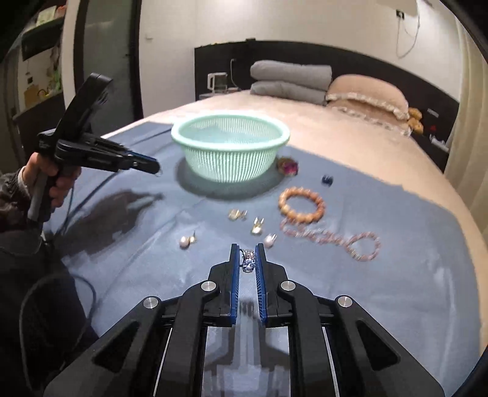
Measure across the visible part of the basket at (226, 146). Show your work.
Actual size ≈ 14.5 cm
Opposite edges: (182, 146), (281, 146)
Size in the image = 281 − 182 = 99 px
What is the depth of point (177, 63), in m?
1.635
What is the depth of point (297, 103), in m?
1.095
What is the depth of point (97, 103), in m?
0.144
